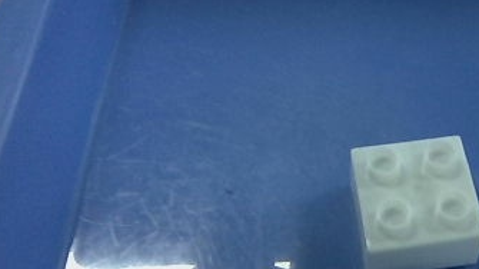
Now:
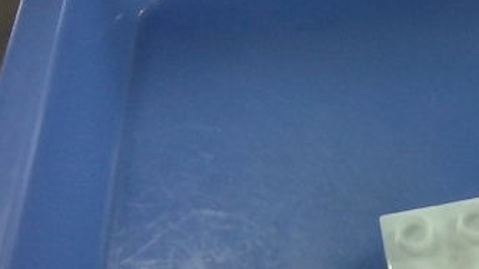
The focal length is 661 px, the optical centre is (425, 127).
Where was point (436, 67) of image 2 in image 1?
[422, 23]
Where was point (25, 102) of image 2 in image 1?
out of view
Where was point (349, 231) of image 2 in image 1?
[323, 157]
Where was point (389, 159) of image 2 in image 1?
[368, 99]
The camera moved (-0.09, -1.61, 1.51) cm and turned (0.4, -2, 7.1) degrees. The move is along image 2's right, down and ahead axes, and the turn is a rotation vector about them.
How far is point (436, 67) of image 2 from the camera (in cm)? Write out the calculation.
Same point in image 1: (422, 23)
Lens distortion: small
Corrected for the turn = (422, 23) rotated by (-0.4, 2, -7.1) degrees = (432, 27)
Parallax in y = 27 - 67 = -40 px
Pixels from centre = 27 - 127 = -100 px
Depth = (focal length · move down - pixels from centre · move ahead) / parallax = (661 · (-1.61) - (-100) · 1.51) / (-40) = (-1064.21 - (-151)) / (-40) = -913.21 / (-40) = 22.8 cm
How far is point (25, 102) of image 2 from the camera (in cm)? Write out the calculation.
Same point in image 1: out of view, so can't triangulate
Depth by eye ≈ 18.6 cm
